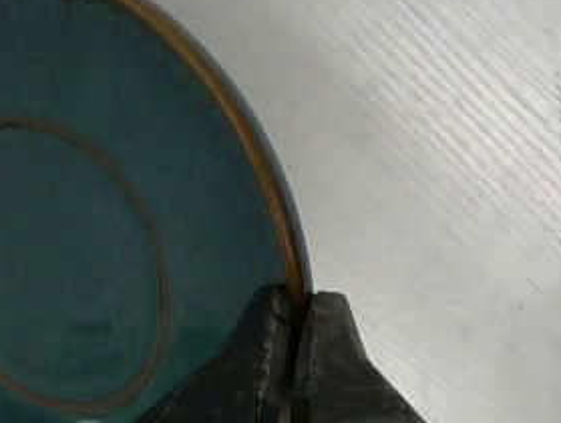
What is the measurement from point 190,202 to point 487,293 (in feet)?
0.314

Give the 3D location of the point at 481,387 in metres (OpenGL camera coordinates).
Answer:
(0.057, -0.050, -0.221)

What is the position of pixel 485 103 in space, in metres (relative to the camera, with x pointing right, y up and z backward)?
(0.053, 0.028, -0.201)

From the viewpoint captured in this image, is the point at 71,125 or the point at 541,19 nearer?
the point at 71,125

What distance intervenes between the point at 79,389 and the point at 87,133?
0.197 ft

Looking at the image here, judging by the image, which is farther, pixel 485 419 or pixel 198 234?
pixel 485 419

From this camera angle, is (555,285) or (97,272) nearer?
(97,272)

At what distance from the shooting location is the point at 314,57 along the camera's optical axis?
19.8cm

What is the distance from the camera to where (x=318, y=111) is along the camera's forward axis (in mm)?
202

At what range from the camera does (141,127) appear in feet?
0.525

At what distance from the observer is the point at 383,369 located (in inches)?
8.65

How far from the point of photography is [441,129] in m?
0.203

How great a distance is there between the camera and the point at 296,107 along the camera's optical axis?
202 mm

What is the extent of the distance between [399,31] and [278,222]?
0.075 metres

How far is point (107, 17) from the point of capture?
6.08 inches

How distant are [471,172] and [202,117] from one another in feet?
0.277

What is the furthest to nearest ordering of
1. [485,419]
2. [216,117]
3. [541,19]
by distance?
[485,419] > [541,19] > [216,117]

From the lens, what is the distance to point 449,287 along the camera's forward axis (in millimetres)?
214

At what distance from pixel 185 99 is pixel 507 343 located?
0.392ft

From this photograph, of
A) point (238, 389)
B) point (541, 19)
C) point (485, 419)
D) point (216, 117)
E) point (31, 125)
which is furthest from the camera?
point (485, 419)

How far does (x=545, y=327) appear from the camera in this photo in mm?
216

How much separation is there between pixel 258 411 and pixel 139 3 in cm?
8.7

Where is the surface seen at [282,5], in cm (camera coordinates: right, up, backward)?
(0.1, 5.1, -19.5)
